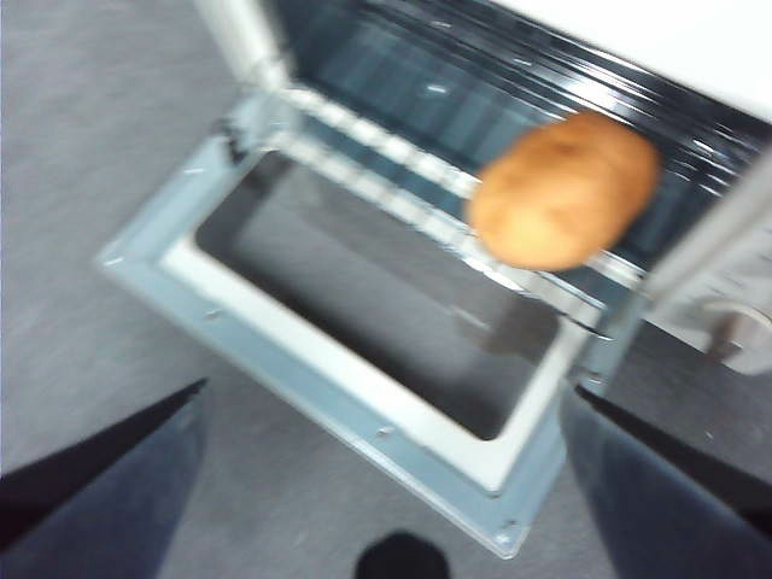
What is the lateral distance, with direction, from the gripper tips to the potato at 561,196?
right: 8 cm

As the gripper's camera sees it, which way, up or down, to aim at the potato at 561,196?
up

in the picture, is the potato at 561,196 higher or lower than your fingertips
higher

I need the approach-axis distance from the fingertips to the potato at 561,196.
13 cm

